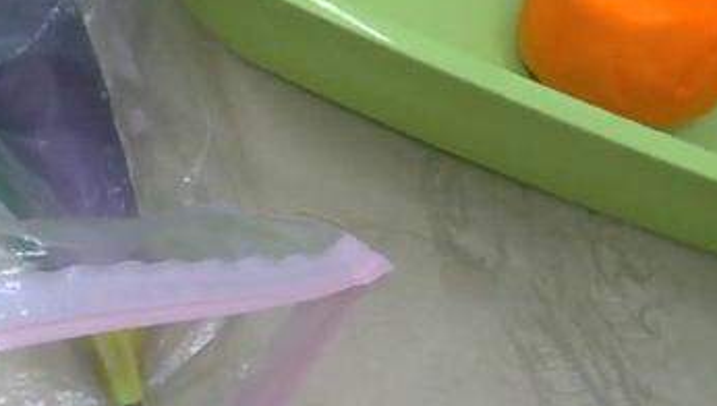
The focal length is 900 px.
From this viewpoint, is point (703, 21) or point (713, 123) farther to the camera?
point (713, 123)

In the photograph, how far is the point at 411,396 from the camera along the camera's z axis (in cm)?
30.4

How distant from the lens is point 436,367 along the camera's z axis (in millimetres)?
310

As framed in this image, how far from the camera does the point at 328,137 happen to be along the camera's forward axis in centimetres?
33.6

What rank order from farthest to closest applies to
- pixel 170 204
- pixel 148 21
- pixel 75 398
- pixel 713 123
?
1. pixel 713 123
2. pixel 148 21
3. pixel 170 204
4. pixel 75 398

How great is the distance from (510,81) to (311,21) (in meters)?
0.059

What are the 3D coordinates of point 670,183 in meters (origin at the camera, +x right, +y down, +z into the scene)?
(0.091, -0.005, 0.283)

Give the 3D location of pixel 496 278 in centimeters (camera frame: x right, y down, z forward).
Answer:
(4.8, 2.8, 32.8)

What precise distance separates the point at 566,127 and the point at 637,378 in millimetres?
108

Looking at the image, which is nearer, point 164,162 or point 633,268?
point 164,162

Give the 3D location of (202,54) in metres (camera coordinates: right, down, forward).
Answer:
(-0.059, -0.054, 0.339)

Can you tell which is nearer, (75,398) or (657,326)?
(75,398)

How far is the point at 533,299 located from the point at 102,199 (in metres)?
0.155

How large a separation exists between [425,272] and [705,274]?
10.6 centimetres

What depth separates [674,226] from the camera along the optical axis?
325mm

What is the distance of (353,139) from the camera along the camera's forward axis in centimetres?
33.8

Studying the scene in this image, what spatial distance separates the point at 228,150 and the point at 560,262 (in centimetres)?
12.6

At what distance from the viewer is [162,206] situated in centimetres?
31.1

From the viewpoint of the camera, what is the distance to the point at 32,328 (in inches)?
7.39

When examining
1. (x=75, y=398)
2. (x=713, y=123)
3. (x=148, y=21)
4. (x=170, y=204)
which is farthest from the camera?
(x=713, y=123)

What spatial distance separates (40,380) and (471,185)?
6.64 inches

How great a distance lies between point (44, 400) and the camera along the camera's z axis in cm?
27.6

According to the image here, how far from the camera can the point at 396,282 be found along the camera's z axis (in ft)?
1.048
